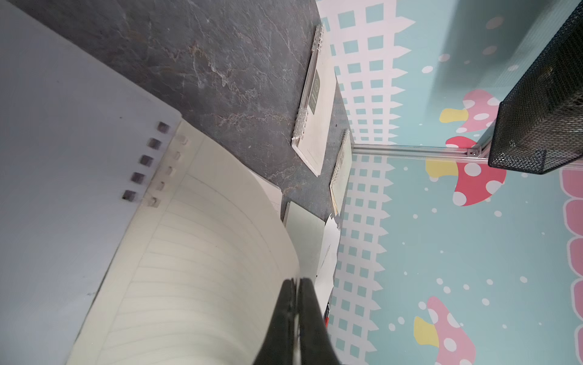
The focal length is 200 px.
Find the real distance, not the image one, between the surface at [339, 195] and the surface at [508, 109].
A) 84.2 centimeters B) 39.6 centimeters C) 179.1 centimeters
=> B) 39.6 centimeters
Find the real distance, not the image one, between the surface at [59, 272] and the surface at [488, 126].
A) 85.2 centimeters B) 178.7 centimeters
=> A) 85.2 centimeters
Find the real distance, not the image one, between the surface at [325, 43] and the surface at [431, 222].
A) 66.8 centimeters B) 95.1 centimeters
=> A) 66.8 centimeters
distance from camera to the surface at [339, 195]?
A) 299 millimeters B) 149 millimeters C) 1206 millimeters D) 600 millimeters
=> D) 600 millimeters
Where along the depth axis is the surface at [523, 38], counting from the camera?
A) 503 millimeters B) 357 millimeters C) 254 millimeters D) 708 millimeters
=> B) 357 millimeters
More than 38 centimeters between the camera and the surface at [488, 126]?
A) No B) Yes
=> B) Yes
